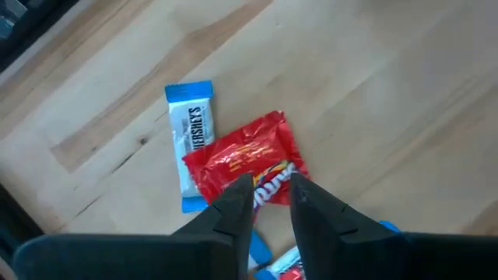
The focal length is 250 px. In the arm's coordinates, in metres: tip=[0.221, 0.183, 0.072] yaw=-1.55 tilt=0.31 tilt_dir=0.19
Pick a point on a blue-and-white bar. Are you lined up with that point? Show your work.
Blue-and-white bar: at (190, 127)
Spot straight below the gripper: (270, 164)
Gap right in the picture ≈ -0.058 m
Gap up in the picture ≈ 0.026 m
Picture right, in the arm's axes = (cos(yaw), sin(yaw)) = (cos(-1.55), sin(-1.55)) = (0.021, -1.000)
Picture up, in the arm's axes = (-sin(yaw), cos(yaw)) = (1.000, 0.021)
Move = gap right × picture right + gap up × picture up = -0.058 × (0.021, -1.000) + 0.026 × (1.000, 0.021) = (0.025, 0.059) m
New position = tip + move = (0.221, 0.183) + (0.025, 0.059) = (0.246, 0.242) m
Distance to move = √(0.025² + 0.059²) = 0.064 m
Lined up (within 0.02 m)? 0.064 ≥ 0.02, so no
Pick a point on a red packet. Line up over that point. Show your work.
Red packet: at (247, 165)
Spot straight below the gripper: (270, 164)
Gap right in the picture ≈ -0.017 m
Gap up in the picture ≈ -0.001 m
Picture right, in the arm's axes = (cos(yaw), sin(yaw)) = (cos(-1.55), sin(-1.55)) = (0.021, -1.000)
Picture up, in the arm's axes = (-sin(yaw), cos(yaw)) = (1.000, 0.021)
Move = gap right × picture right + gap up × picture up = -0.017 × (0.021, -1.000) + (-0.001) × (1.000, 0.021) = (-0.001, 0.017) m
New position = tip + move = (0.221, 0.183) + (-0.001, 0.017) = (0.220, 0.200) m
Distance to move = √((-0.001)² + 0.017²) = 0.017 m
Lined up to begin with (within 0.02 m)? 0.017 < 0.02, so yes
